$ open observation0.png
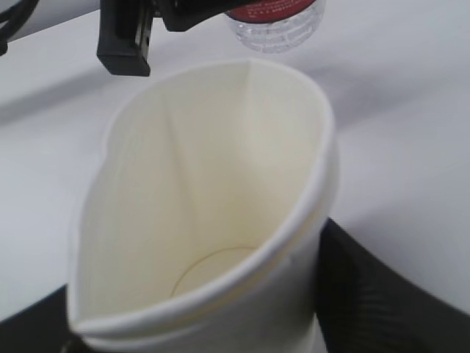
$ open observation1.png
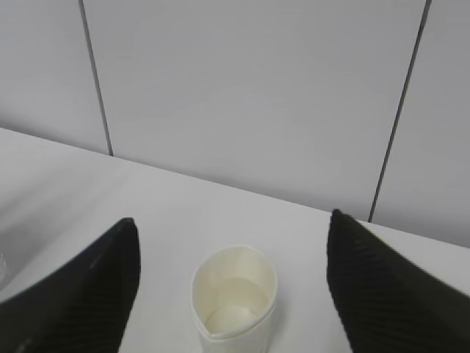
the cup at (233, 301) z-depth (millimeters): 334
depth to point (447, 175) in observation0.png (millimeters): 215
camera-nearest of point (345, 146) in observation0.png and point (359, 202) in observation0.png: point (359, 202) in observation0.png
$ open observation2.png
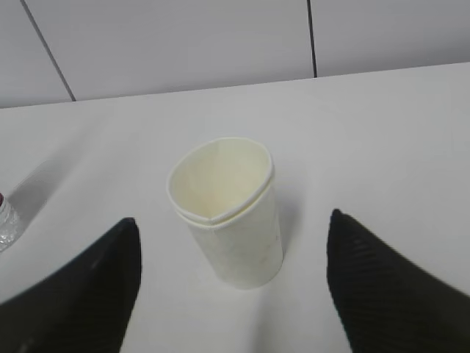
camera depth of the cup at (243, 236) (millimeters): 211
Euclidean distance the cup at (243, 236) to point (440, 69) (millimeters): 356
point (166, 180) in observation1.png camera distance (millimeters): 532
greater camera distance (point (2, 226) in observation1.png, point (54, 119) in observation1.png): point (54, 119) in observation1.png
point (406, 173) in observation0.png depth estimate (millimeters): 223
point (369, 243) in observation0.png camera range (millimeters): 193
